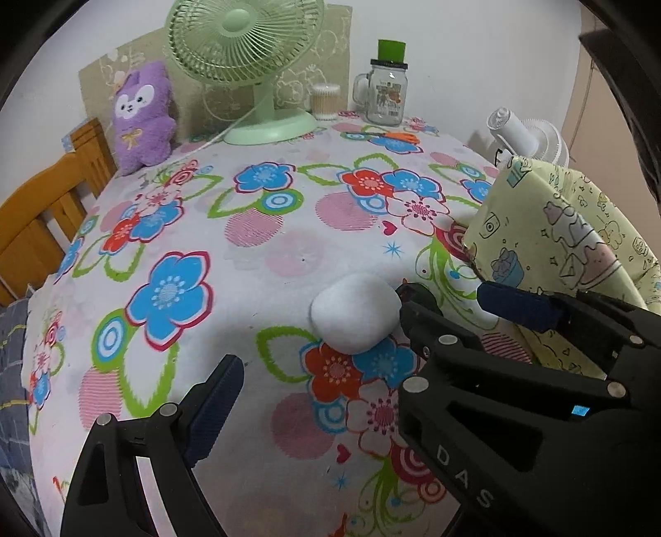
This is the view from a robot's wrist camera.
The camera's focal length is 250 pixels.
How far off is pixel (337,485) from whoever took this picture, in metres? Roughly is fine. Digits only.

0.10

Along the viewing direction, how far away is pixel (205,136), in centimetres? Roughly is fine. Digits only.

40

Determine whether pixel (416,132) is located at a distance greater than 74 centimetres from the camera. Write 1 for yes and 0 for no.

0

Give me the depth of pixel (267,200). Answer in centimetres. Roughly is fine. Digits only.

24

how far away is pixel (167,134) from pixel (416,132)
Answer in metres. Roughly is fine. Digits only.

0.47

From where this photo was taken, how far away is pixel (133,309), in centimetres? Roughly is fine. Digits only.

16

